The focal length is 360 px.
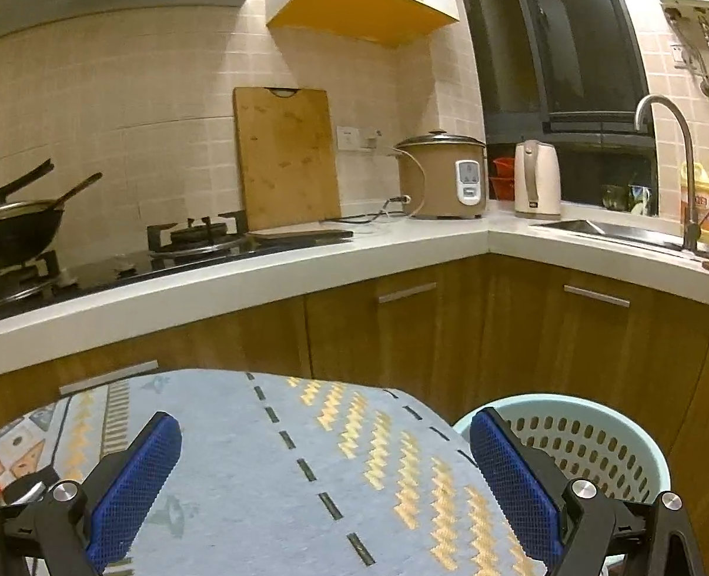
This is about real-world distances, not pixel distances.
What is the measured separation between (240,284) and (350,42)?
44.23 inches

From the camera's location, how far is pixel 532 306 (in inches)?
27.69

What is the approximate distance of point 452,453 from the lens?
0.268 metres

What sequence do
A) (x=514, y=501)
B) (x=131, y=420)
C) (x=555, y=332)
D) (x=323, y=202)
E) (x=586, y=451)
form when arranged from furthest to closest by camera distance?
(x=323, y=202) → (x=555, y=332) → (x=586, y=451) → (x=131, y=420) → (x=514, y=501)

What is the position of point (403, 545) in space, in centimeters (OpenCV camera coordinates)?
(3.3, 15.3, 17.6)

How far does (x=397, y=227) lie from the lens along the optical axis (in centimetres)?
81.8

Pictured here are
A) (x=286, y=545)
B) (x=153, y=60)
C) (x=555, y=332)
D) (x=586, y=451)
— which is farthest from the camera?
(x=153, y=60)

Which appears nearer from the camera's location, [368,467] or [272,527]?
[272,527]

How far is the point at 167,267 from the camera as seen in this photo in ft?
1.593

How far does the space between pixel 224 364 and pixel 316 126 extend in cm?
87.9

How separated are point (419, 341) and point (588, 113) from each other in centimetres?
103.4

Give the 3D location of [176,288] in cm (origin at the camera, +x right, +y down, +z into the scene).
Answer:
(-21.7, -0.2, 40.4)

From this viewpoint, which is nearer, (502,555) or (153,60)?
(502,555)

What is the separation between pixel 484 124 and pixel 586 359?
110.4 centimetres

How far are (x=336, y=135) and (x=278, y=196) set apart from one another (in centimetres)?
30.9

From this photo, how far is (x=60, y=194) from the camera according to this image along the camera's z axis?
2.296 feet

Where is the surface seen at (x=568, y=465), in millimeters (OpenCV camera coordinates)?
(303, 237, 394)

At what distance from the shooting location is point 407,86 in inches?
48.24

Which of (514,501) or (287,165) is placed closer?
(514,501)

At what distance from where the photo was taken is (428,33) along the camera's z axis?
1077mm

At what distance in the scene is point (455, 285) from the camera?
73.1cm

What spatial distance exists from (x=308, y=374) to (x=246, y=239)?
12.89 inches

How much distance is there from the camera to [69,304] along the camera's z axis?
0.360 metres
